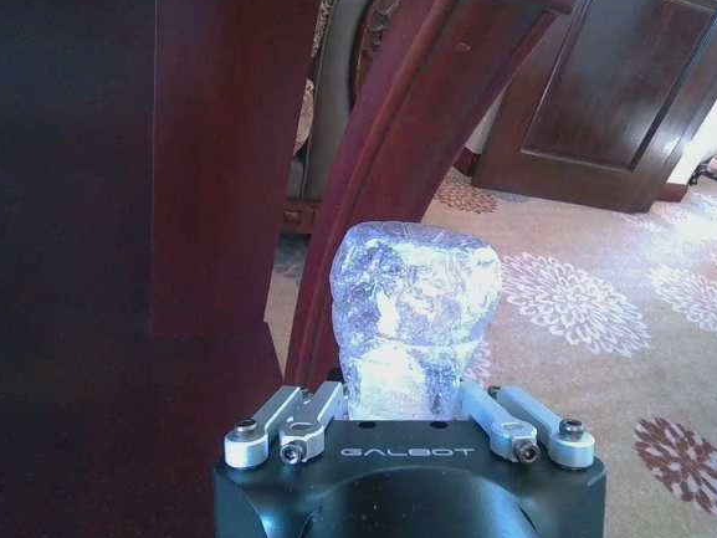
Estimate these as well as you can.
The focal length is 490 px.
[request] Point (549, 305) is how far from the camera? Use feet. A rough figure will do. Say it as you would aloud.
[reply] Four feet.
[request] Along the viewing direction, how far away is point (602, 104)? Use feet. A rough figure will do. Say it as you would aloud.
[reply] Six feet.
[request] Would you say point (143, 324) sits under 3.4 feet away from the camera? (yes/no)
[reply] Yes.
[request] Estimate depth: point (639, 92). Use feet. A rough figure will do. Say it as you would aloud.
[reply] Six feet.
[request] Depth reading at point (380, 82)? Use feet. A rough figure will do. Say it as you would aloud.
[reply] One foot.
